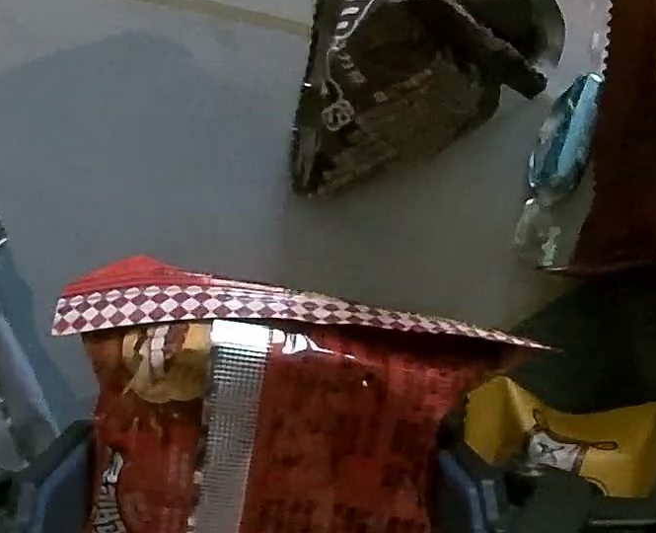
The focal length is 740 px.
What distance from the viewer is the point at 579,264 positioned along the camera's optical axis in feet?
0.544

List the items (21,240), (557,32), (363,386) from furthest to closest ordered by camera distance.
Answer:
(557,32) → (21,240) → (363,386)

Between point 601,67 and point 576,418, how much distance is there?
89mm

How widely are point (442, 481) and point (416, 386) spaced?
1.7 centimetres

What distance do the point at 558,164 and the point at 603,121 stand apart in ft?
0.053

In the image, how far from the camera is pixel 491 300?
0.551 ft

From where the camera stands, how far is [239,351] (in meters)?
0.124

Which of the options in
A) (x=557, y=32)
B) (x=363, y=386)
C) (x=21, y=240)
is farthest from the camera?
(x=557, y=32)

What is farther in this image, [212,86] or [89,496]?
[212,86]

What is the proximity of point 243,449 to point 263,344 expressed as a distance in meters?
0.018

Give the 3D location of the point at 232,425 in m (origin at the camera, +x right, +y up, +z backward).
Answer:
(-0.016, -0.027, -0.123)

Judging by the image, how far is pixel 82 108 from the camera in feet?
0.509

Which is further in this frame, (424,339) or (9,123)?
(9,123)

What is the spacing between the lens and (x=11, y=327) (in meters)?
0.149

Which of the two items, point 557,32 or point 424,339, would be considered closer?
point 424,339

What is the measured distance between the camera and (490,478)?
109 millimetres

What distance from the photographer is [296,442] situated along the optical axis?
123 mm

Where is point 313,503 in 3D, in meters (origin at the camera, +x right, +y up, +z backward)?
(-0.002, -0.041, -0.122)

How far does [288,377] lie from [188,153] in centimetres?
6.1

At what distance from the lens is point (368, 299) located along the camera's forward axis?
0.535 ft

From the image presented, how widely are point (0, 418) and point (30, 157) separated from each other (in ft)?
0.188

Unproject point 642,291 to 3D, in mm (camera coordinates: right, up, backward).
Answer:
(77, -6, -168)

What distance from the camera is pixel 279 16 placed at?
0.165 metres
